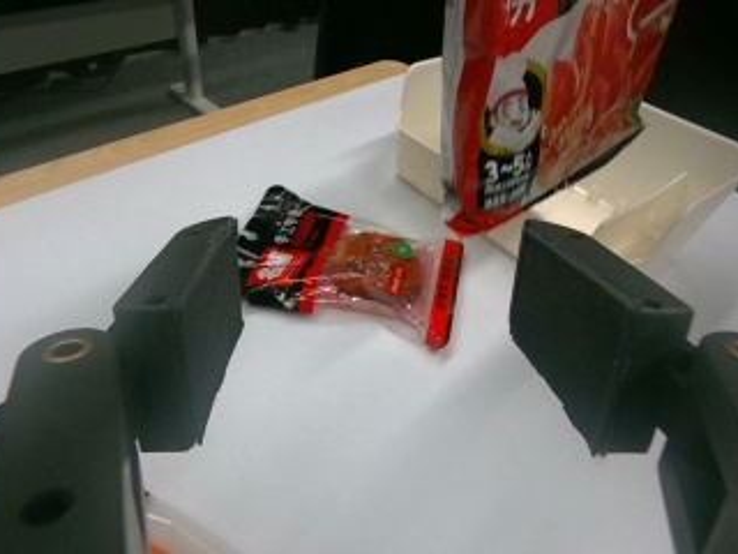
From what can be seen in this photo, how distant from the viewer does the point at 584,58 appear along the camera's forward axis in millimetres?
239

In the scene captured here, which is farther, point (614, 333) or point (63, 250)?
point (63, 250)

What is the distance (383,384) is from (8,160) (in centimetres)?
171.7

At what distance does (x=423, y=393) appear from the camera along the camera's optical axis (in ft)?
0.957

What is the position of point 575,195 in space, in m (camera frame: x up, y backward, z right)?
(0.073, -0.453, 0.183)

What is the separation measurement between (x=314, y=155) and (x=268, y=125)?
0.229 ft

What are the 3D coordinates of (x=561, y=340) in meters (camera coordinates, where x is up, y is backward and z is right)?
(-0.012, -0.092, 0.035)

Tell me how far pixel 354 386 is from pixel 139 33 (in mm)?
1772

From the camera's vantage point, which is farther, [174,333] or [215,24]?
[215,24]

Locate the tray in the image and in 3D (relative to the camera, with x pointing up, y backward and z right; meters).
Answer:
(693, 174), at (0.077, -0.385, 0.243)

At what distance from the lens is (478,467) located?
0.861ft

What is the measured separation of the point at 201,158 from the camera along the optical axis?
17.39 inches

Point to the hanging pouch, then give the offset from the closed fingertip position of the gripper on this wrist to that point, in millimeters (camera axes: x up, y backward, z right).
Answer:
(538,93), offset (79, -122, 77)

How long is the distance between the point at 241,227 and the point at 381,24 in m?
1.280

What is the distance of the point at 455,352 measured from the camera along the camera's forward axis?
31.6cm

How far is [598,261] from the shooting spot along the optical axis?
3.49 inches

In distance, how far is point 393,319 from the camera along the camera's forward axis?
32.9 cm

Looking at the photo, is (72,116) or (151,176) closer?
(151,176)

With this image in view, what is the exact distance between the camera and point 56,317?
29.7 centimetres
